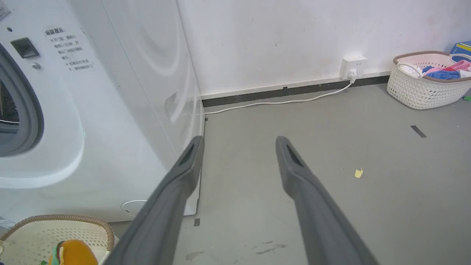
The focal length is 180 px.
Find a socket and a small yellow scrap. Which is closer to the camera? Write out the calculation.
Socket: at (352, 62), depth ≈ 76.6 cm
Small yellow scrap: at (358, 172), depth ≈ 55.9 cm
Depths: 55.9 < 76.6
Answer: small yellow scrap
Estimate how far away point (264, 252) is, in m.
0.435
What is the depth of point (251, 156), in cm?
65.3
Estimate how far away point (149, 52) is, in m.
0.323
